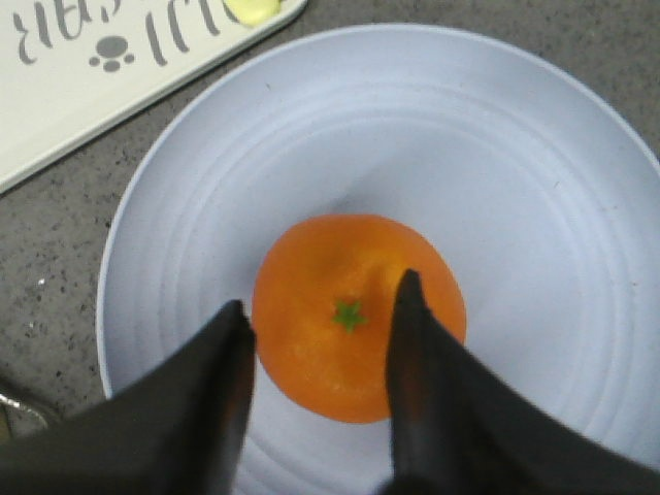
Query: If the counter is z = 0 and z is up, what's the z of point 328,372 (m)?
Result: 0.06
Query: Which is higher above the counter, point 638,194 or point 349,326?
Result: point 349,326
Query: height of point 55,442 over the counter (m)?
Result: 0.15
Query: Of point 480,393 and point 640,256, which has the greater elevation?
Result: point 480,393
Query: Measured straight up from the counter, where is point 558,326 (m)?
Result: 0.00
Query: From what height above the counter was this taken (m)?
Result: 0.22
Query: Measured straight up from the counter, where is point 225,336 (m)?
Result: 0.12
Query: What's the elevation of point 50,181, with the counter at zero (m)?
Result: 0.00
